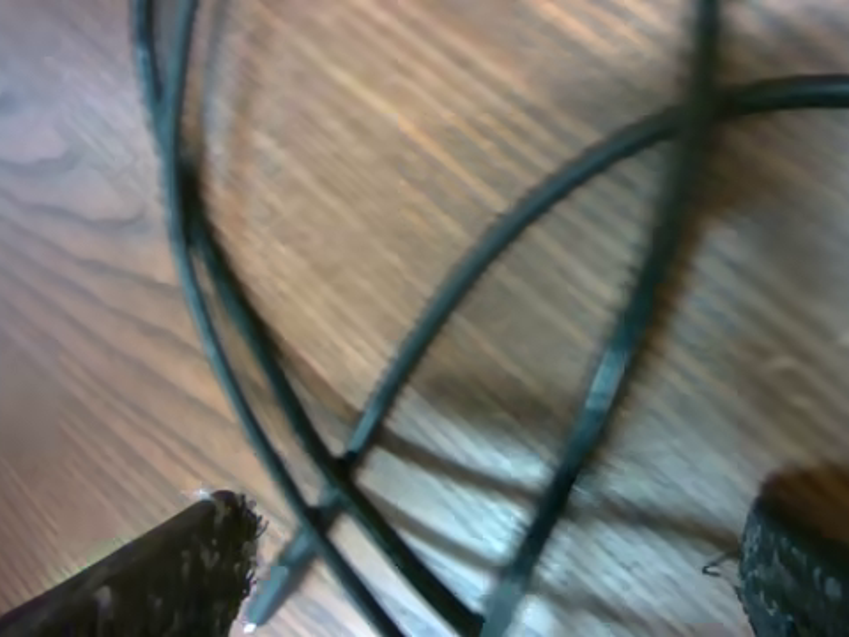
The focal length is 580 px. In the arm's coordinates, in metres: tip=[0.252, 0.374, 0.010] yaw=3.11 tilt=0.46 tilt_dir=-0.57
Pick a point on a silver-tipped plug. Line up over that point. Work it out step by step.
Silver-tipped plug: at (276, 570)
Spot straight below the gripper: (544, 476)
Offset right in the image ~ -0.075 m
Offset up in the image ~ -0.043 m
Image right, in the arm's axes = (cos(yaw), sin(yaw)) = (cos(3.11), sin(3.11)) = (-1.000, 0.032)
Image up, in the arm's axes = (-sin(yaw), cos(yaw)) = (-0.032, -1.000)
Move = offset right * image right + offset up * image up = -0.075 * (-1.000, 0.032) + (-0.043) * (-0.032, -1.000) = (0.076, 0.041) m
Goal = tip + move = (0.252, 0.374) + (0.076, 0.041) = (0.328, 0.415) m
Distance to move = sqrt(0.076**2 + 0.041**2) = 0.086 m
Lined up already (within 0.02 m)? 0.086 >= 0.02, so no
